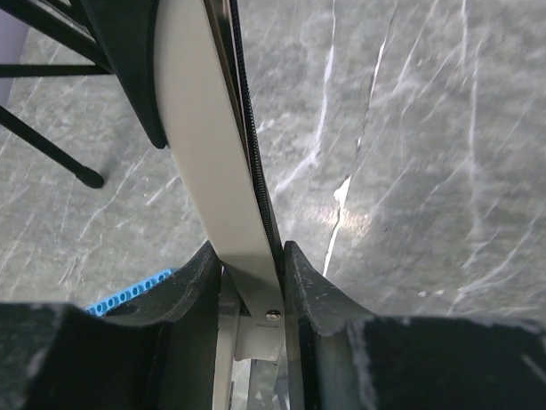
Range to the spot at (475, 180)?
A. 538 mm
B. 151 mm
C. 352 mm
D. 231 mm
D

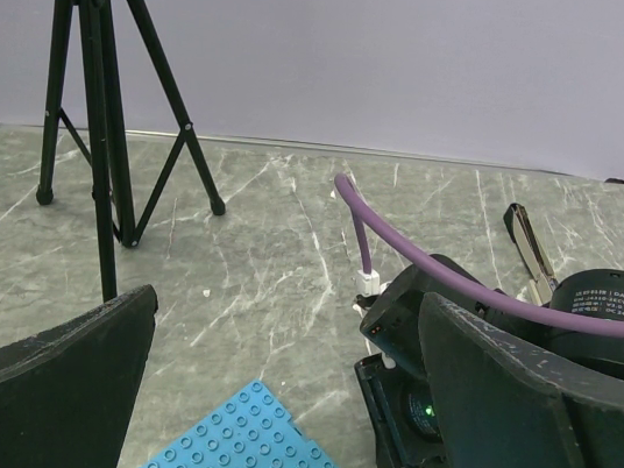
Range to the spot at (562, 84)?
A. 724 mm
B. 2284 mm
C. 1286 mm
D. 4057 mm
A

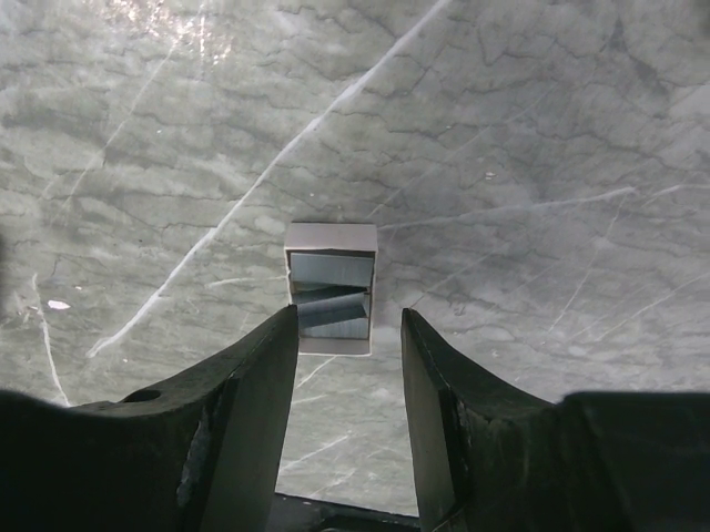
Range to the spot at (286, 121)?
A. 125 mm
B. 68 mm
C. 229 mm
A

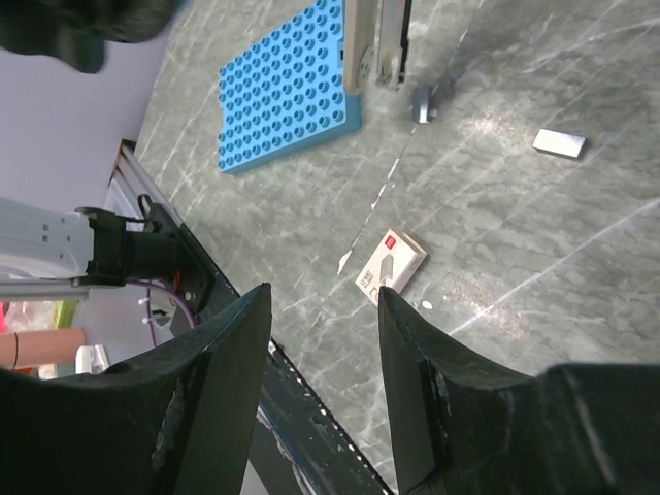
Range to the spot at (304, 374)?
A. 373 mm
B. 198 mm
A

